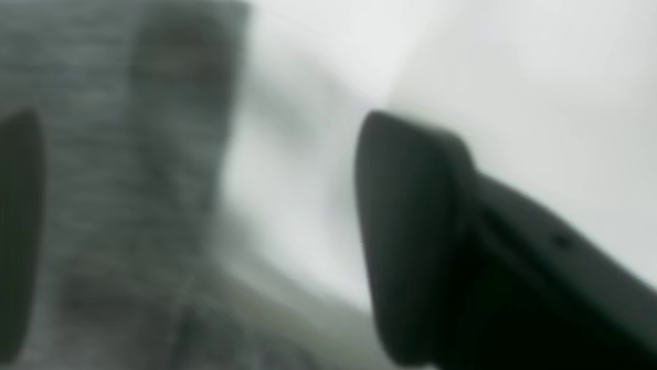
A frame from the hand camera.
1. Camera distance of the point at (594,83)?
roughly 14.8 cm
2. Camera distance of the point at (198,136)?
roughly 15.8 cm
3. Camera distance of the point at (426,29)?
roughly 15.1 cm
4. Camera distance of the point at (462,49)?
roughly 15.1 cm
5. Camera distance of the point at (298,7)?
roughly 15.4 cm
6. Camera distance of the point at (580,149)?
roughly 15.0 cm
